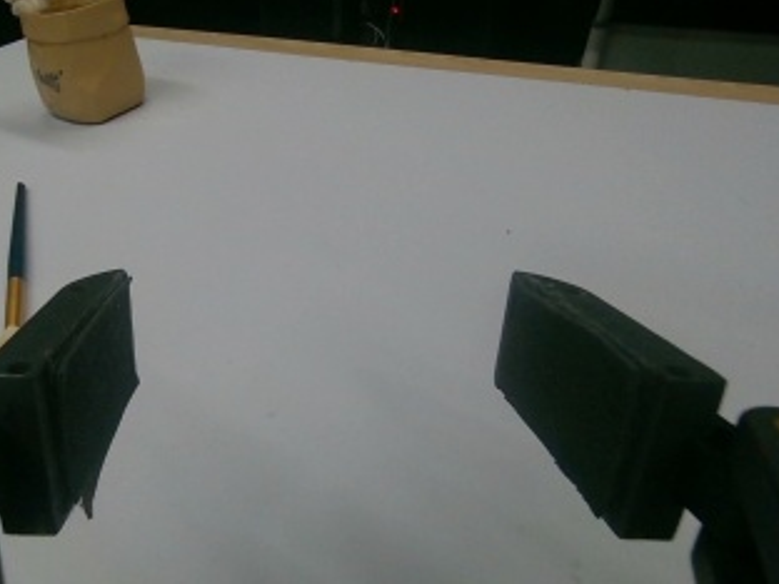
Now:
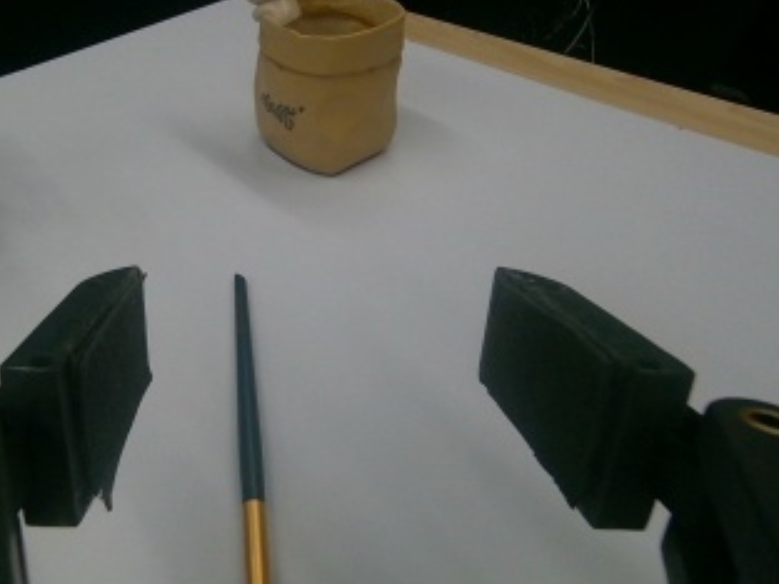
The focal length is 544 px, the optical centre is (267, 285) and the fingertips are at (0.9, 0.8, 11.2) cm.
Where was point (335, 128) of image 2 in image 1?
[89, 82]
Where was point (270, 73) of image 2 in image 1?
[36, 53]
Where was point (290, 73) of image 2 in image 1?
[46, 47]
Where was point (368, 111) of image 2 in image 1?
[111, 67]
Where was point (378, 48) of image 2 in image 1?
[104, 19]
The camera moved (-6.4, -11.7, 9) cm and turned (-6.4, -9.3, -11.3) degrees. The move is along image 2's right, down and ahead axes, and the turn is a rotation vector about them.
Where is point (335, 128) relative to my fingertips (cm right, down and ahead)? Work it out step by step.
Match in image 1: (89, 82)
Lens distortion: small
Without the rotation = (89, 82) rotated by (6.4, 9.3, 11.3) degrees = (225, -5)
Disparity in y = -5 - 128 = -133 px
Pixels from centre = -5 - 285 = -290 px
Depth = (focal length * move down - pixels from centre * move ahead) / disparity = (544 * (-11.7) - (-290) * 9) / (-133) = (-6364.8 - (-2610)) / (-133) = -3754.8 / (-133) = 28.2 cm
Right of the camera = (x - centre x) * depth / focal length = (335 - 267) * 28.2 / 544 = 3.5 cm
Down from the camera = (y - centre y) * depth / focal length = (128 - 285) * 28.2 / 544 = -8.1 cm
From the fingertips = (right, down, depth) - fingertips = (3.5, -8.1, 28.2) - (0.9, 0.8, 11.2) = (2.6, -8.9, 17.0) cm
Would closing now pinch that exact spot? no
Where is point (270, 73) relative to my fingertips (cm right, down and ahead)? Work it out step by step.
Match in image 1: (36, 53)
Lens distortion: small
Without the rotation = (36, 53) rotated by (6.4, 9.3, 11.3) degrees = (179, -43)
Disparity in y = -43 - 73 = -116 px
Pixels from centre = -43 - 285 = -328 px
Depth = (focal length * move down - pixels from centre * move ahead) / disparity = (544 * (-11.7) - (-328) * 9) / (-116) = (-6364.8 - (-2952)) / (-116) = -3412.8 / (-116) = 29.4 cm
Right of the camera = (x - centre x) * depth / focal length = (270 - 267) * 29.4 / 544 = 0.2 cm
Down from the camera = (y - centre y) * depth / focal length = (73 - 285) * 29.4 / 544 = -11.5 cm
From the fingertips = (right, down, depth) - fingertips = (0.2, -11.5, 29.4) - (0.9, 0.8, 11.2) = (-0.7, -12.3, 18.2) cm
Would closing now pinch that exact spot? no
